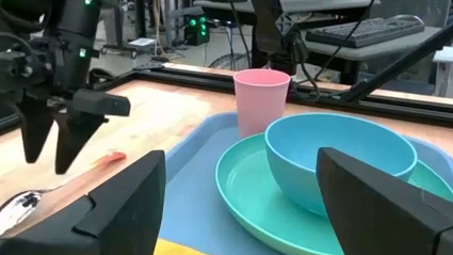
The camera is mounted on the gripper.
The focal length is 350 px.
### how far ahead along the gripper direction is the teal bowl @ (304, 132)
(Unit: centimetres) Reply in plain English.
Looking down the gripper's axis, the fingertips are behind the teal bowl @ (304, 132) by 29.7 centimetres.

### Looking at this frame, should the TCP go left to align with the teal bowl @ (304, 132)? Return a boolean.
false

